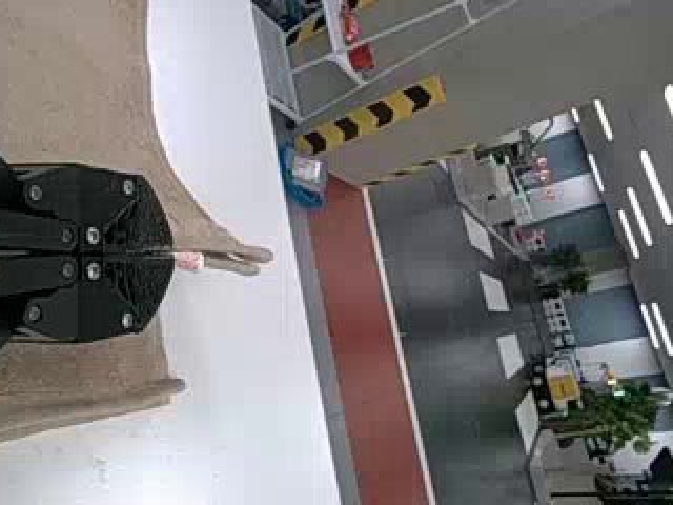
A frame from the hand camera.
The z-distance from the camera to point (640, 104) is 669 cm.
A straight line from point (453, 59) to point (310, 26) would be 84 cm long.
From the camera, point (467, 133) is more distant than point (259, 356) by 214 cm.
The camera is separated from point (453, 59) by 206 cm.
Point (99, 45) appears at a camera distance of 34 cm.
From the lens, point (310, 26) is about 244 cm away.
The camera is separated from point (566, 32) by 186 cm.
